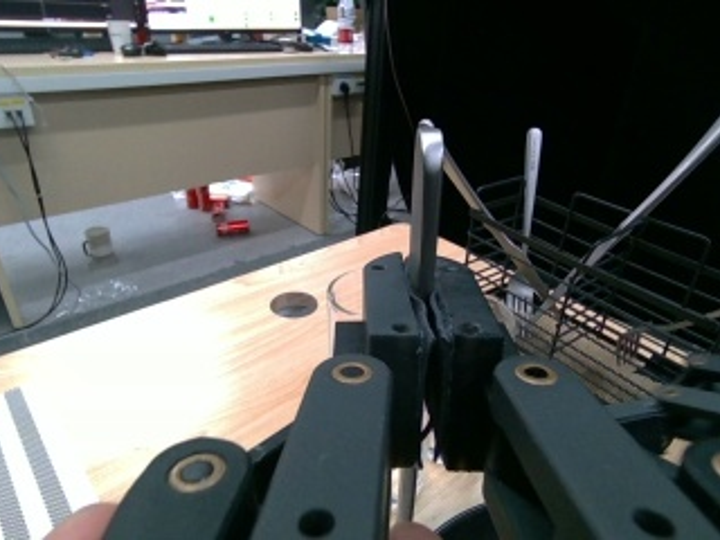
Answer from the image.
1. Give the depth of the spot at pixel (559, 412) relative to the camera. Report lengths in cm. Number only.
6
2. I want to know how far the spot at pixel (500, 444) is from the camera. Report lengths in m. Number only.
0.08
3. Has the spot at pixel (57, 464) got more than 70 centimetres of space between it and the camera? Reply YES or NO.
NO
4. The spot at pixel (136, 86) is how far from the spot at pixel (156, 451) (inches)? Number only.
54
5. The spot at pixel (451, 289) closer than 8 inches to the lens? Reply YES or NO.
YES
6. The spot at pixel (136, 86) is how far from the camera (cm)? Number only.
144
